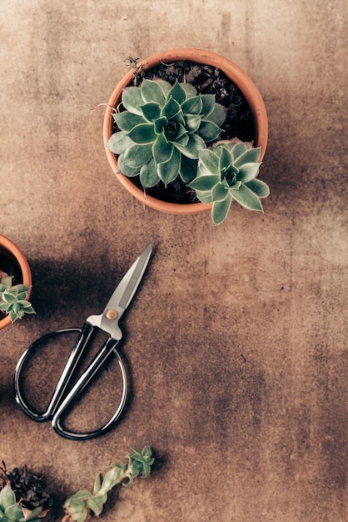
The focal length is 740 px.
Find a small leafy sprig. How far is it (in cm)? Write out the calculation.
Pixel: (106, 484)
Endpoints: (62, 521), (151, 453)
Size in pixels = √((151 - 62)² + (521 - 453)²) = 112 px
Actual size ≈ 9.5 cm
Depth = focal length × actual size / size in pixels = 740 × 9.5 / 112 = 62.8 cm
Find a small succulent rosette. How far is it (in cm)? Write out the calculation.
Pixel: (229, 178)
Endpoints: (220, 223), (235, 138)
Size in pixels = √((235 - 220)² + (223 - 138)²) = 86 px
Actual size ≈ 6.0 cm
Depth = focal length × actual size / size in pixels = 740 × 6.0 / 86 = 51.6 cm
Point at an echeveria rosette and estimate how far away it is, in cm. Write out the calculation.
Pixel: (164, 131)
Endpoints: (118, 165), (213, 95)
Size in pixels = √((213 - 118)² + (165 - 95)²) = 118 px
Actual size ≈ 8.3 cm
Depth = focal length × actual size / size in pixels = 740 × 8.3 / 118 = 52.1 cm
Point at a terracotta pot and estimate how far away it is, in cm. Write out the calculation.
Pixel: (196, 58)
Endpoints: (121, 183), (236, 65)
Size in pixels = √((236 - 121)² + (183 - 65)²) = 165 px
Actual size ≈ 12.7 cm
Depth = focal length × actual size / size in pixels = 740 × 12.7 / 165 = 57.0 cm
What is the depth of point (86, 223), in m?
0.646
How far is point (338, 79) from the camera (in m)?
0.643
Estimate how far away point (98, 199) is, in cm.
64.7
